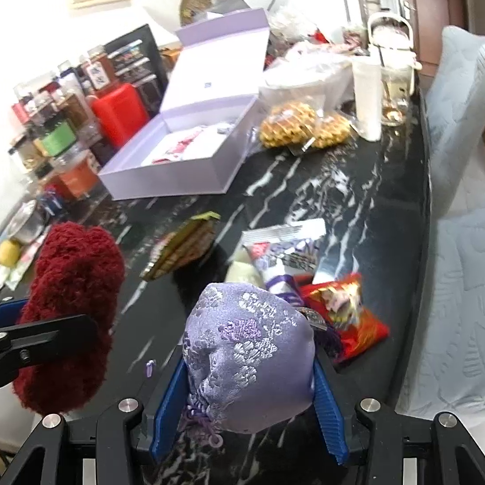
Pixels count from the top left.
Prompt: Suppose a calibration error shifted a marker from the lilac drawstring pouch located at [249, 347] to the snack packet located at [337, 299]. In which direction is the shift, right or left?
(A) right (B) left
Response: (A) right

Prompt: After a horizontal flip of the image, would the snack packet located at [337, 299] sit on the right side of the lilac drawstring pouch located at [249, 347]?
(A) yes (B) no
Response: (B) no

